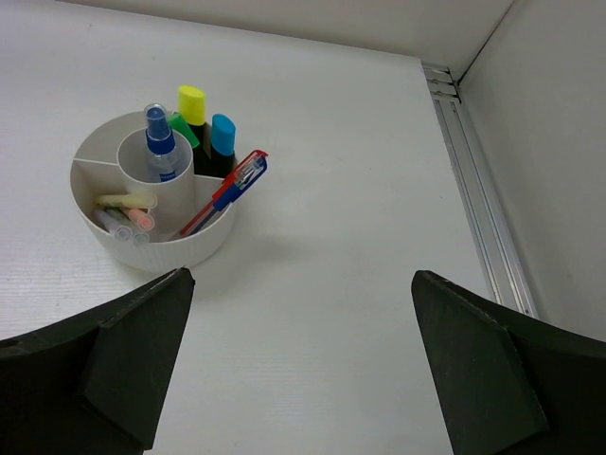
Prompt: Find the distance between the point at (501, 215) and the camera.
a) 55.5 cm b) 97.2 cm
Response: a

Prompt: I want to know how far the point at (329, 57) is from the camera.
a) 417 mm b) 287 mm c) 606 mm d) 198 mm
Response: c

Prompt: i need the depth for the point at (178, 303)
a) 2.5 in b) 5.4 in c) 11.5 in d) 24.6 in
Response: b

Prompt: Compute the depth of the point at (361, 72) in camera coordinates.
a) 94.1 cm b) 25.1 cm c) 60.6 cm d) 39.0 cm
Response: c

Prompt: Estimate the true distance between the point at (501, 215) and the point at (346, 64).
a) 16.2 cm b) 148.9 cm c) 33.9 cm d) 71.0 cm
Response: c

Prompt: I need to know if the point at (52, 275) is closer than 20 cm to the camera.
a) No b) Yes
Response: a

